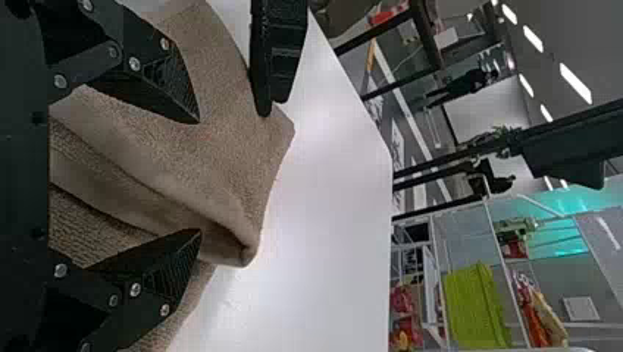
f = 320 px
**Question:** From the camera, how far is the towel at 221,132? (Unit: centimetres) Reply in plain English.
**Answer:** The distance between the lens and the towel at 221,132 is 26.5 centimetres.

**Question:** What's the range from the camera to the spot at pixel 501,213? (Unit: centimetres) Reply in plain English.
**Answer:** The camera sees the spot at pixel 501,213 at a depth of 205.2 centimetres.

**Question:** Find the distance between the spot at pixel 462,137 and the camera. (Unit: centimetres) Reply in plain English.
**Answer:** The spot at pixel 462,137 has a depth from the camera of 829.2 centimetres.

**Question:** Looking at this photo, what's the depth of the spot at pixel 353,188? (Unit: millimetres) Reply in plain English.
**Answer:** The distance between the lens and the spot at pixel 353,188 is 501 millimetres.

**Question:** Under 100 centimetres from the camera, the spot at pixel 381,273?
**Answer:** yes

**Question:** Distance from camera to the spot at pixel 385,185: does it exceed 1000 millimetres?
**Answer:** no

